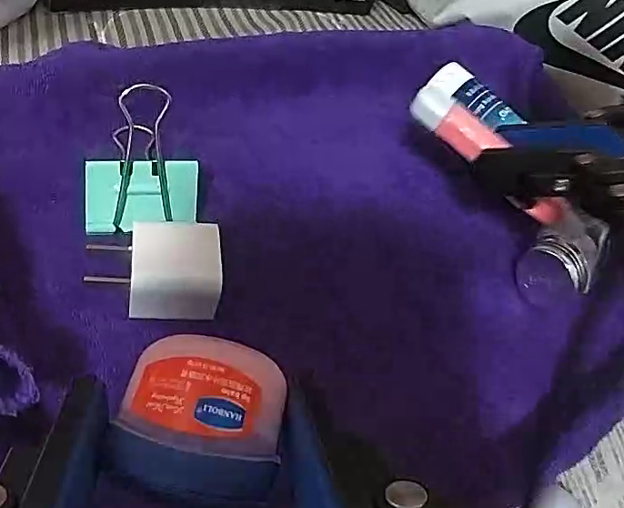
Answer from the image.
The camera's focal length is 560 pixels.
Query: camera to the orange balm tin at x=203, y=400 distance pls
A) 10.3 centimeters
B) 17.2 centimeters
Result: A
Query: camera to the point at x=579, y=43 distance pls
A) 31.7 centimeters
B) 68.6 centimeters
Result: A
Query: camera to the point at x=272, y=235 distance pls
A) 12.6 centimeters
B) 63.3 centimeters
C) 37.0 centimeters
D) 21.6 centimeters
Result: D
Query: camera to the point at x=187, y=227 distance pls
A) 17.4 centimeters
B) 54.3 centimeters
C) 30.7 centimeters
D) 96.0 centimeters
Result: A
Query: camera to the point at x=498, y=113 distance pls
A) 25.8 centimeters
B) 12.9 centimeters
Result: A
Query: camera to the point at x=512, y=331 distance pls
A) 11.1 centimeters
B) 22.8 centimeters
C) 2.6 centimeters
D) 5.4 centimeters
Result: B
